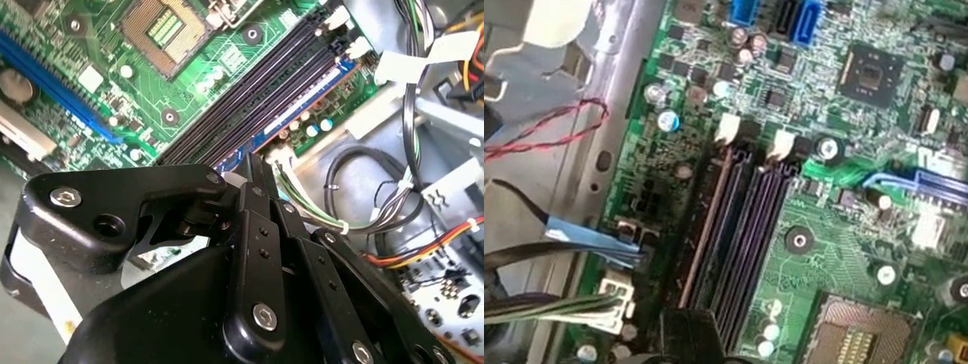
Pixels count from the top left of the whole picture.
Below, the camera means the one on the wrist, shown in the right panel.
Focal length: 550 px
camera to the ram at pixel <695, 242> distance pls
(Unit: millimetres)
213 mm.
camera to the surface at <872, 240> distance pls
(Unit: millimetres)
238 mm.
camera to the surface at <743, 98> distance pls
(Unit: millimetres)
219 mm.
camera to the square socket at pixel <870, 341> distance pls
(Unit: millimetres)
243 mm.
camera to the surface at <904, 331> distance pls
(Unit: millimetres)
244 mm.
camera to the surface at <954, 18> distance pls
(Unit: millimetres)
231 mm.
